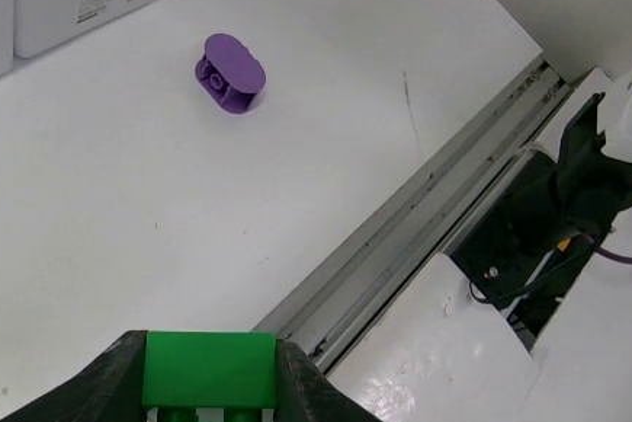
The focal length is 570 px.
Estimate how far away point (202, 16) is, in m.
0.527
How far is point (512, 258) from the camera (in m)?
0.541
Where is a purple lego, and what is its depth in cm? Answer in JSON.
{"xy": [231, 76], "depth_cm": 47.6}
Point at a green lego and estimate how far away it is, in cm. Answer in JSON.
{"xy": [209, 381], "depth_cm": 13.6}
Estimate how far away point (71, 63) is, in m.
0.465
